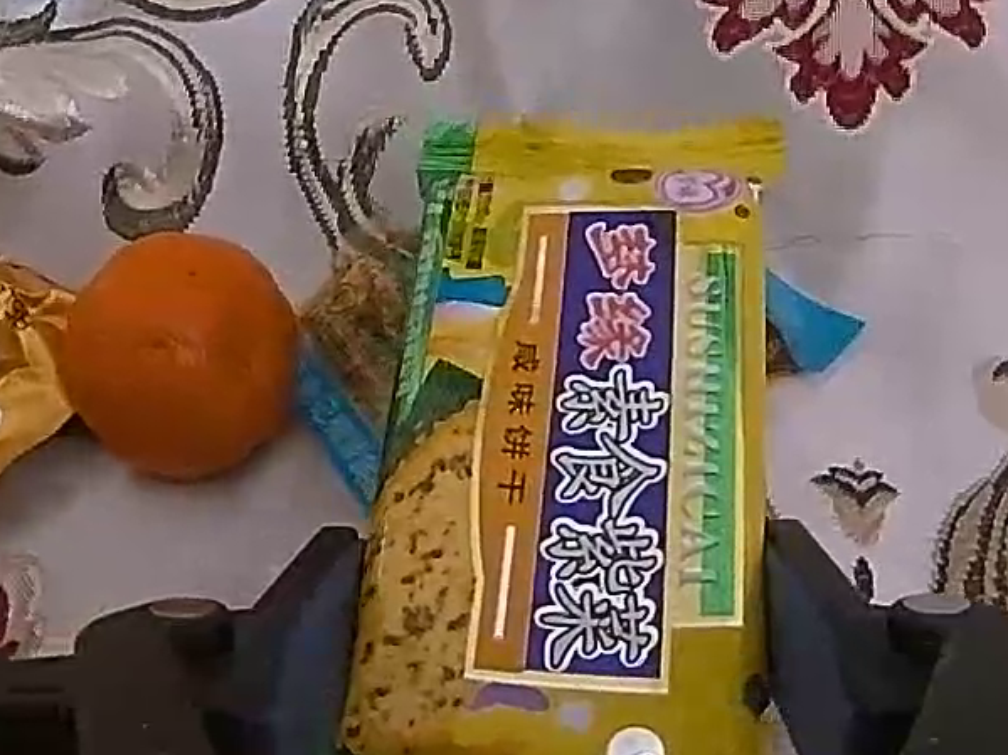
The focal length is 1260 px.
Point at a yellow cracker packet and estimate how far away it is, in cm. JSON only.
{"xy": [561, 592], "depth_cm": 13.6}
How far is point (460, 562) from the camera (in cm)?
13.9
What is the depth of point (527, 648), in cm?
13.1
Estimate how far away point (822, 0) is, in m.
0.235
